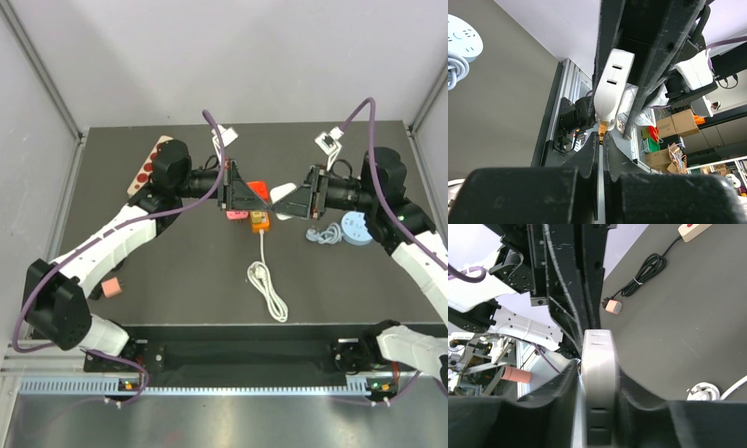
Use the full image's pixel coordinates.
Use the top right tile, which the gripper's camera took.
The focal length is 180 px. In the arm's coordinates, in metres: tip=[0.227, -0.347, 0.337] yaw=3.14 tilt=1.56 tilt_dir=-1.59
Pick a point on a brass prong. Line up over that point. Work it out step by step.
Brass prong: pixel (601, 127)
Going straight down, the gripper lands at: (454, 197)
Error right in the picture ~ -0.015 m, after correcting for the viewing angle (in raw pixels, the point is right of the landing spot)
Error up in the picture ~ -0.004 m
Picture right, in the arm's axes = (cos(yaw), sin(yaw)) = (cos(3.14), sin(3.14)) = (-1.000, 0.002)
Picture up, in the arm's axes = (-sin(yaw), cos(yaw)) = (-0.002, -1.000)
Move = error right * picture right + error up * picture up = -0.015 * (-1.000, 0.002) + (-0.004) * (-0.002, -1.000) = (0.015, 0.004) m
Goal = tip + move = (0.227, -0.347) + (0.015, 0.004) = (0.242, -0.343) m
Length of the move = sqrt(0.015**2 + 0.004**2) = 0.016 m
Lined up already (within 0.02 m)? 0.016 < 0.02, so yes
